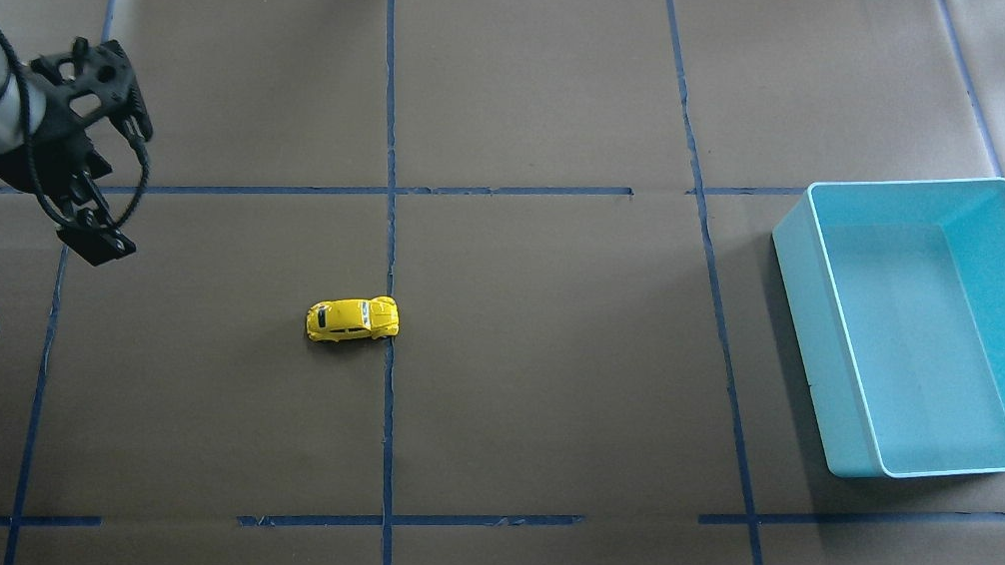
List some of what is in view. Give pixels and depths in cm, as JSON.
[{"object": "turquoise plastic bin", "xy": [916, 305], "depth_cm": 83.9}]
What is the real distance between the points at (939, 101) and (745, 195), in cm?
32.5
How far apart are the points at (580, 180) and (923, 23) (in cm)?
56.9
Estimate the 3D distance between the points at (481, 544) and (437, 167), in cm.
46.0
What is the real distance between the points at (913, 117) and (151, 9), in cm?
105.6
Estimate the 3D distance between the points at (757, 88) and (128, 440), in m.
0.93
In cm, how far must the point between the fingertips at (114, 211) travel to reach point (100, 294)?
21.1
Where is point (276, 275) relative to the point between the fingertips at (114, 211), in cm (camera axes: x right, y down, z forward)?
12.2, 6.2, 18.3
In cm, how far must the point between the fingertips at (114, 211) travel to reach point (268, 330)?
23.2
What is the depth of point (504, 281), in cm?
85.8
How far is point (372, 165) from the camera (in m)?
0.91
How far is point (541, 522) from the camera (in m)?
0.76
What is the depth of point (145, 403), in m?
0.80
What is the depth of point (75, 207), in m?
0.56
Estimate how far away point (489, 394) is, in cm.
80.3
